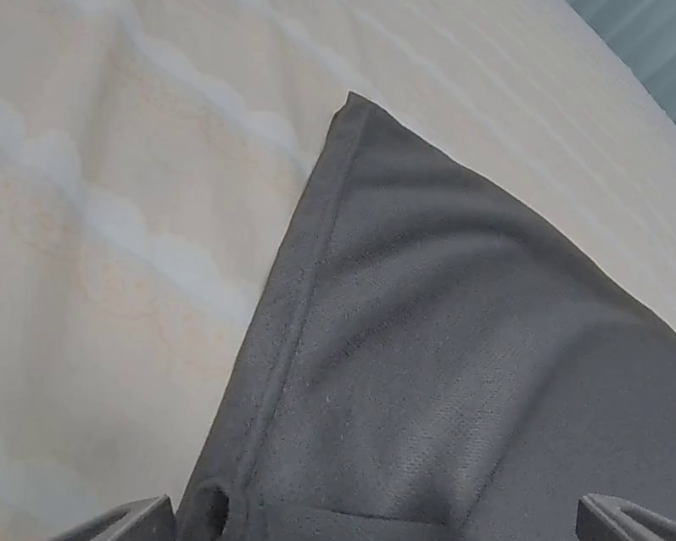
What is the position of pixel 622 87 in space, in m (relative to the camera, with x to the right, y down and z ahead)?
(0.568, -0.379, 0.752)

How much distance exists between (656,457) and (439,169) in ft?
0.739

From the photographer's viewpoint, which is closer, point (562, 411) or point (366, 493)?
point (366, 493)

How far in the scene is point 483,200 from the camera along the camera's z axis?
22.4 centimetres

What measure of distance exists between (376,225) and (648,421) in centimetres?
22.1

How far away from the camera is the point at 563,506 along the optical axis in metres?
0.164

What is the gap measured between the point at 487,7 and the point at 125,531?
0.580m

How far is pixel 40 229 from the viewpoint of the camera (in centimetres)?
11.8

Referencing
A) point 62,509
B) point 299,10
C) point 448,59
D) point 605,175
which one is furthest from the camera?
point 605,175

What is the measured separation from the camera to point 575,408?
19.8 centimetres

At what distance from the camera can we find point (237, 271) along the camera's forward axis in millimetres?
148

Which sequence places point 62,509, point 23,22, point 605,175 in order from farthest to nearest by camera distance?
point 605,175 > point 23,22 > point 62,509

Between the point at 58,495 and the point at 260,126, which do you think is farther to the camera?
the point at 260,126

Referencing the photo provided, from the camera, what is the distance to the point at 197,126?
0.545 feet

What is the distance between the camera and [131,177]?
0.142m

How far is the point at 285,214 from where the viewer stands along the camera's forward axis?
0.169 meters

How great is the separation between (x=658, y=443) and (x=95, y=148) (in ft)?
1.113

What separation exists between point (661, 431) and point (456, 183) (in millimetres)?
216

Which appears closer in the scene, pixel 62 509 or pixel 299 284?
pixel 62 509

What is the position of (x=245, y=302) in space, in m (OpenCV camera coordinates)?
(-0.031, 0.010, 0.144)

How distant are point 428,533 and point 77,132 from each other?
0.582 ft

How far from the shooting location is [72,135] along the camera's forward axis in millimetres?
135

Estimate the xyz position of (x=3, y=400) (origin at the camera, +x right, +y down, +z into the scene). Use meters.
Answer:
(-0.086, 0.032, 0.095)
